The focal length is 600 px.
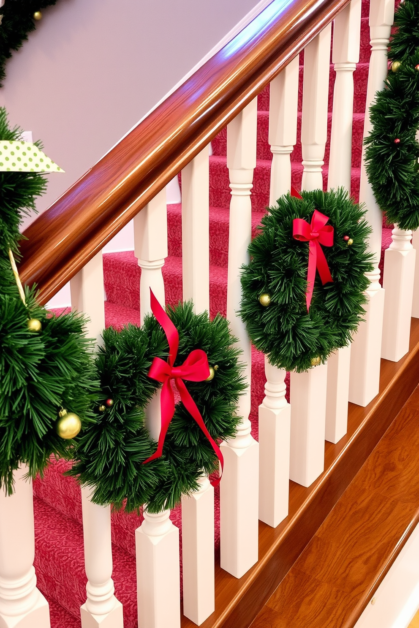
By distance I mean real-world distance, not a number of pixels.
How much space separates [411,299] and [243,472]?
71 cm

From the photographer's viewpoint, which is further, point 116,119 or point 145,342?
point 116,119

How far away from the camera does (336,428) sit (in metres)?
1.43

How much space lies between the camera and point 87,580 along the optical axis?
1.24m

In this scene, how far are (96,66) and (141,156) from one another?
71.6 inches

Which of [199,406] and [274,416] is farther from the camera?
[274,416]

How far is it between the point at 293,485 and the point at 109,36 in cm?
195

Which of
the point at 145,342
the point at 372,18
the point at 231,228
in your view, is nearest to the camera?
the point at 145,342

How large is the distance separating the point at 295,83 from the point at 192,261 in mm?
396

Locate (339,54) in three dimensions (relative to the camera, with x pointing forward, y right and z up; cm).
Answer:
(124, 27, 54)

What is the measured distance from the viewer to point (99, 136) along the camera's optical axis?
8.12ft

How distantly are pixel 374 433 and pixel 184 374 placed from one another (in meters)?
0.87

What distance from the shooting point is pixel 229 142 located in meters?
1.05

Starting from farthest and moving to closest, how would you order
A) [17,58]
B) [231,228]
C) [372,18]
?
1. [17,58]
2. [372,18]
3. [231,228]

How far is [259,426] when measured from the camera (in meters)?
1.27

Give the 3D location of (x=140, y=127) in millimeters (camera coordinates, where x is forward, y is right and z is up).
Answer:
(894, -103, 277)

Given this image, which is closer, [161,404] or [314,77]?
[161,404]

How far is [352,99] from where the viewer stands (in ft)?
4.17

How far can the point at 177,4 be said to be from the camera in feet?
8.17

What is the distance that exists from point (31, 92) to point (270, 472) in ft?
6.26

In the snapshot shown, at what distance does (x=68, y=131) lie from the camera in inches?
96.7

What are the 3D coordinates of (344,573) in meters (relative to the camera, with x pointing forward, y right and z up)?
(1.32, 0.30, -0.57)

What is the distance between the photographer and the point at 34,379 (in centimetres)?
63
